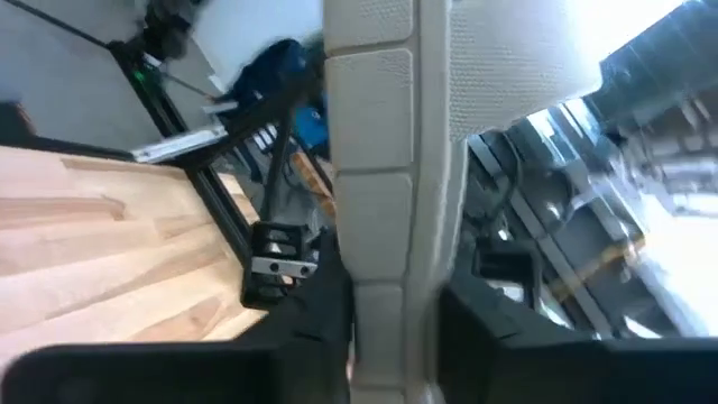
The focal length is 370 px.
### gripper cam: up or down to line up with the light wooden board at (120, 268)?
It has to go down to point at the light wooden board at (120, 268).

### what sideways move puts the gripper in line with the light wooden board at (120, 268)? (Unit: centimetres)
It comes to 27.6 centimeters to the left.

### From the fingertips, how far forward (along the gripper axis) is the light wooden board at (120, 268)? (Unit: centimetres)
I'd say 25.8 centimeters.

